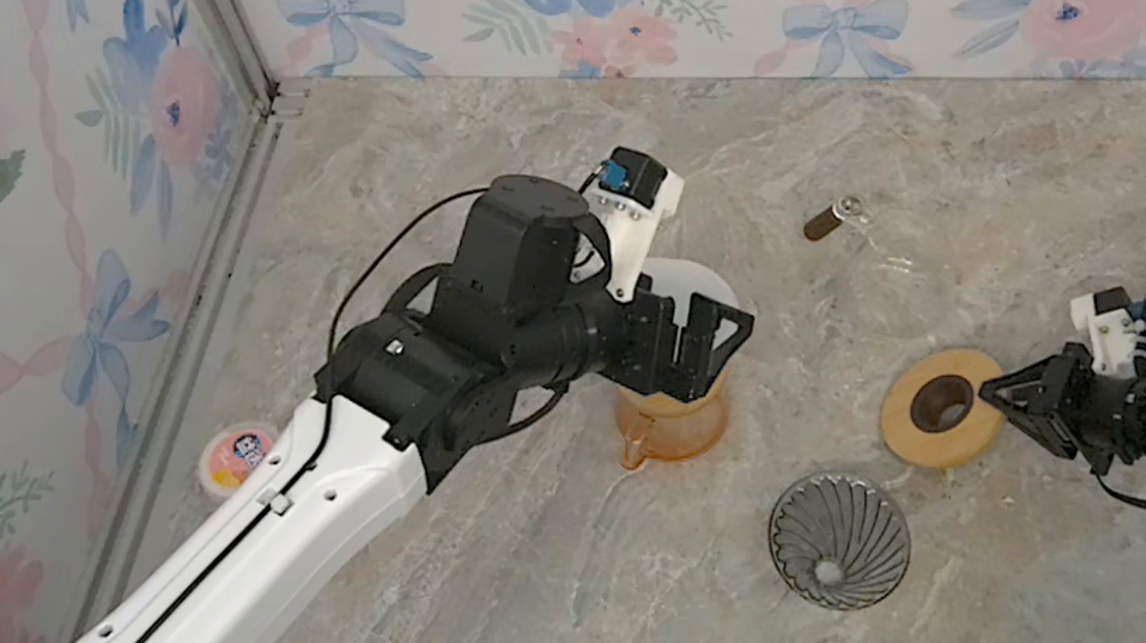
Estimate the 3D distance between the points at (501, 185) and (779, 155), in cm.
61.7
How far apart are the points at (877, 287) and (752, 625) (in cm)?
35.8
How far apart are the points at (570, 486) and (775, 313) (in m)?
0.260
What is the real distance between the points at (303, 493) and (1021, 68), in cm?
100.6
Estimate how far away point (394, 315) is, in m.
0.570
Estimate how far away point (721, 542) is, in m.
0.892
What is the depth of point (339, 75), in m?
1.246
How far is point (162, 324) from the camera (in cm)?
106.6
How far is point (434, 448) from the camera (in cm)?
51.6
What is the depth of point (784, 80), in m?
1.243
